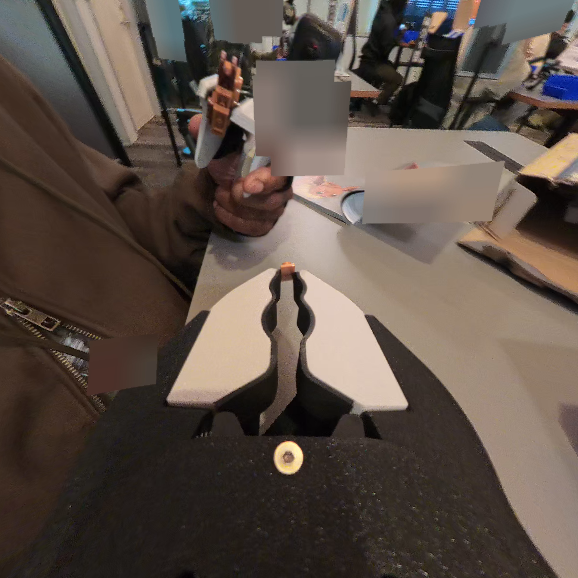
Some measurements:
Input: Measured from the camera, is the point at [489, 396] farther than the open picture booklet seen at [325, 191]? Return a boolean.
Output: false
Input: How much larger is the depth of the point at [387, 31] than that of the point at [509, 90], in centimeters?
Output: 104.9
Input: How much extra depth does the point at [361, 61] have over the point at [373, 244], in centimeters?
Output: 280.5
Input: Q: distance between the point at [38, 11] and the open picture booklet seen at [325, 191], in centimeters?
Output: 60.5
